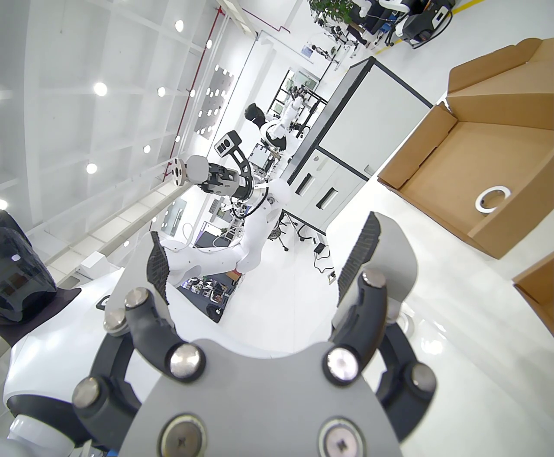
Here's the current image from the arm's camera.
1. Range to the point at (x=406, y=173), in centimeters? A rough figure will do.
51
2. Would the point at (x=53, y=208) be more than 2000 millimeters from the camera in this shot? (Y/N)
Y
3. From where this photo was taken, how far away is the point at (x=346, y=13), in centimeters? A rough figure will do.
311
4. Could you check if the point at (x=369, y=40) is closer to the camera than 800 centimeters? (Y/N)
Y
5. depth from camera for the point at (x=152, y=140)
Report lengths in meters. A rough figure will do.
5.40
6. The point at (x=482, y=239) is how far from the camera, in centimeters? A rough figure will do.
25
